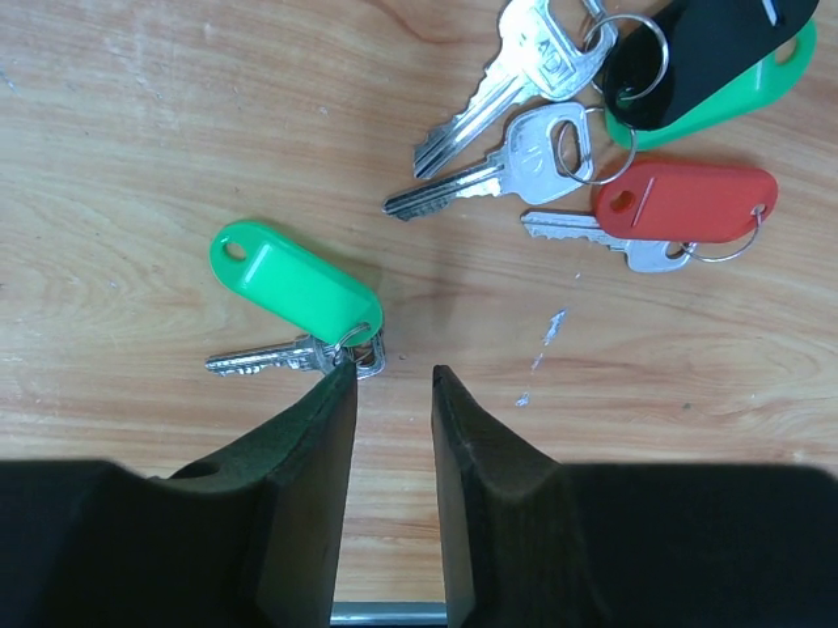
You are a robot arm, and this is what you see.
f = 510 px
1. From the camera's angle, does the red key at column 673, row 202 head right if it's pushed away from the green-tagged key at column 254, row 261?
yes
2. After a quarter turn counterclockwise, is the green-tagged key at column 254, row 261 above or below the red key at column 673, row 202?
below
